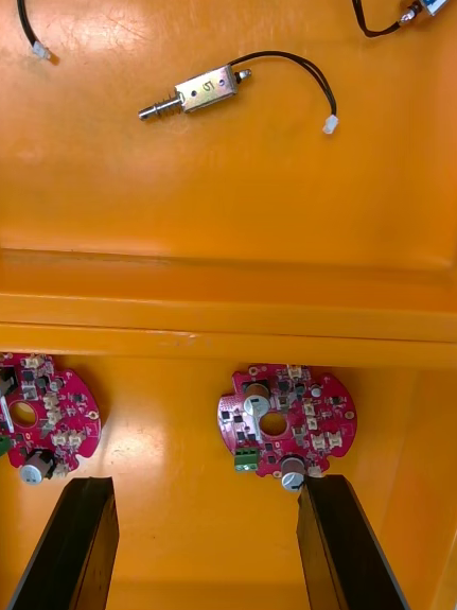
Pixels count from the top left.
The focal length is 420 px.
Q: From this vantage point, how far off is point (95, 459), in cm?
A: Estimated at 29.5 cm.
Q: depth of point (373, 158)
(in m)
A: I'd say 0.237 m.
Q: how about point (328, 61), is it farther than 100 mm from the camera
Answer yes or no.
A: yes
